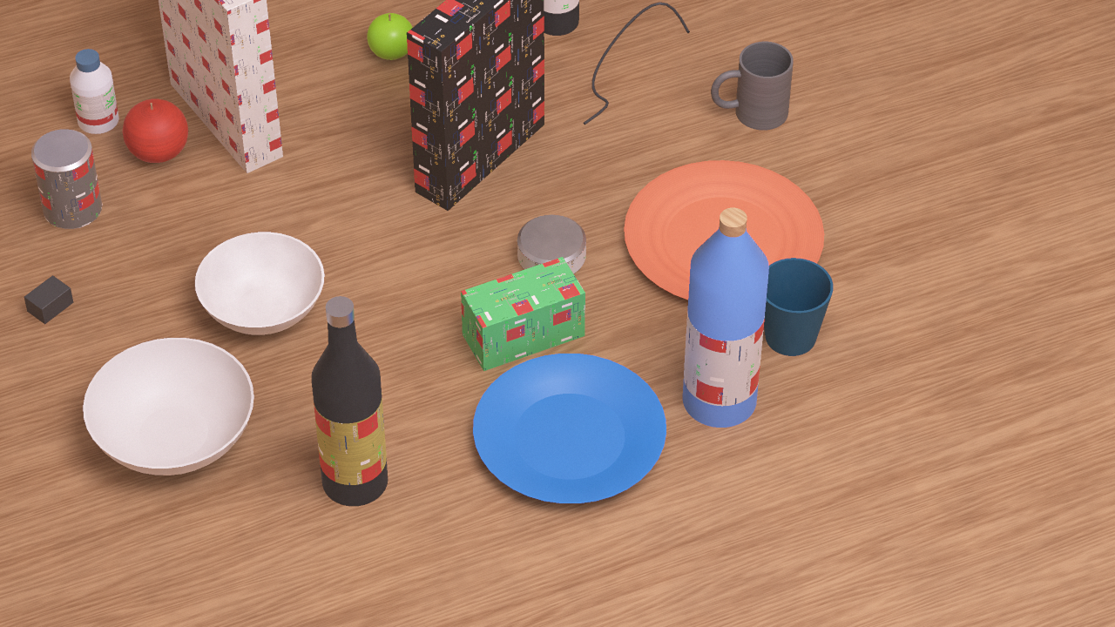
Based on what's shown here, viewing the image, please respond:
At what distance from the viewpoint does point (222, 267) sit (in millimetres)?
3221

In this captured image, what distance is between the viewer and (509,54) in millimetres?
3258

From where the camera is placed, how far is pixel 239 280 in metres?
3.232

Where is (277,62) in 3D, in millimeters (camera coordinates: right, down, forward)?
(-372, -334, 3505)

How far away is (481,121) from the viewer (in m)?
3.282

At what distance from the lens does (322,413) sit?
2.904 metres

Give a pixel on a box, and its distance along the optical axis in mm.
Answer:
(523,313), 3104 mm

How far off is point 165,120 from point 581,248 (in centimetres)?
55.7

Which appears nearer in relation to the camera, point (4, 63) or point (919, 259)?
point (919, 259)

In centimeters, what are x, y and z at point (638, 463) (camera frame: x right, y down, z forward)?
(9.4, 17.3, 303.8)

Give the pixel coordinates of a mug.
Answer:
[760,85]

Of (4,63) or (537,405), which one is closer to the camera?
(537,405)

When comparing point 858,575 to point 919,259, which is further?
point 919,259

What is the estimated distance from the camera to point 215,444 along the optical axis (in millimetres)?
3065

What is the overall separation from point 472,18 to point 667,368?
48.0cm

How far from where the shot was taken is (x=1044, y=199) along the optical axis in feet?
10.959

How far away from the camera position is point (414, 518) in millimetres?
3003

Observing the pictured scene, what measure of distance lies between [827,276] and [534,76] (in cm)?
48.3

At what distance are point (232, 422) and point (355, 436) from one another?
0.714ft
